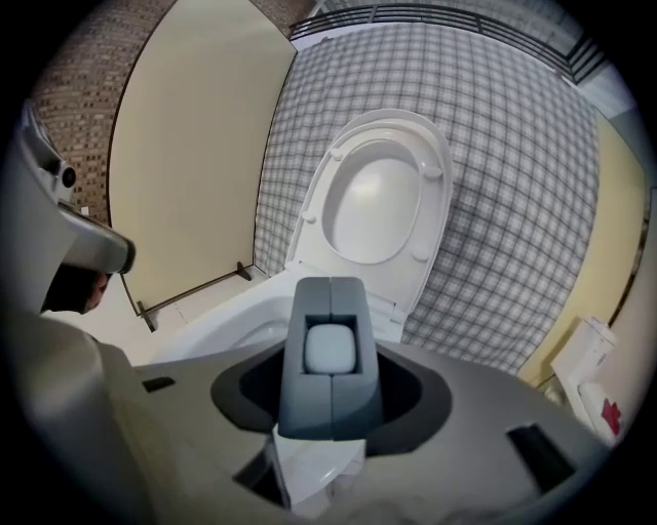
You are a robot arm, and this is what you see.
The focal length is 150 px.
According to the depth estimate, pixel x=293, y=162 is 30.7 inches from the camera.
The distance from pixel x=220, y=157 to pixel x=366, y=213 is 35.0 inches.
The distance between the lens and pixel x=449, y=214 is 18.7 inches.
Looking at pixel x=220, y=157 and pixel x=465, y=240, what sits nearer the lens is pixel x=465, y=240.
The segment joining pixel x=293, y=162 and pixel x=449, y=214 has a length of 31.9 inches.
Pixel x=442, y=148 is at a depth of 11.0 inches.
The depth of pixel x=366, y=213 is 16.0 inches.
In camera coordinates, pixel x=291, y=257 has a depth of 18.8 inches.
